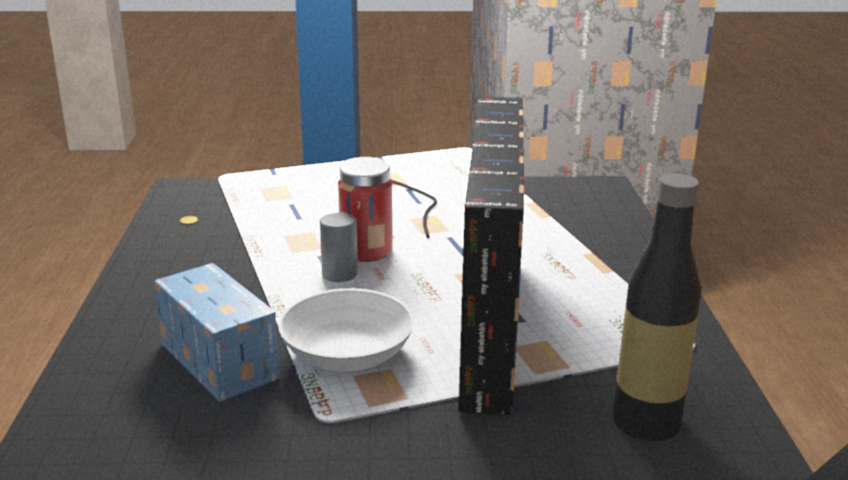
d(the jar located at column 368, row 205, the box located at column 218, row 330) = 0.296 meters
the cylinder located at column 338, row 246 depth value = 1.048 meters
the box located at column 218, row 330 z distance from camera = 0.835 meters
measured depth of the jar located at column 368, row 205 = 1.078 meters
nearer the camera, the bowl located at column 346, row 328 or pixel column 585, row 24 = The bowl located at column 346, row 328
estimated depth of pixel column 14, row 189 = 3.000 meters
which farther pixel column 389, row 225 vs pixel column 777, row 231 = Pixel column 777, row 231
